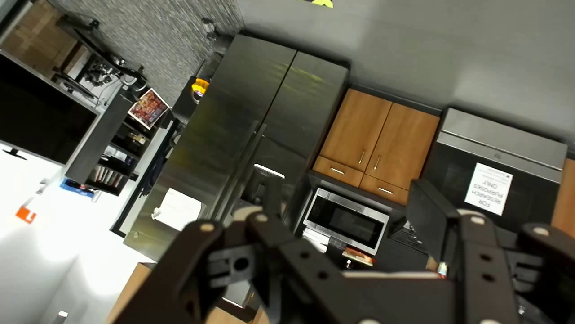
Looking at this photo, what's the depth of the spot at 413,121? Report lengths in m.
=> ~2.397 metres
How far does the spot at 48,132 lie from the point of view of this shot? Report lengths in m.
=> ~4.021 metres
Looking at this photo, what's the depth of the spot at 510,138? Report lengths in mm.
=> ~2136 millimetres
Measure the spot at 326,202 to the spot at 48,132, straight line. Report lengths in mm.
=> ~3563 millimetres
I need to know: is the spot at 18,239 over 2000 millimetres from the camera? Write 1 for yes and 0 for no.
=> 1
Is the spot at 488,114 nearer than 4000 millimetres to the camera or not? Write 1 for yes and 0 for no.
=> 1
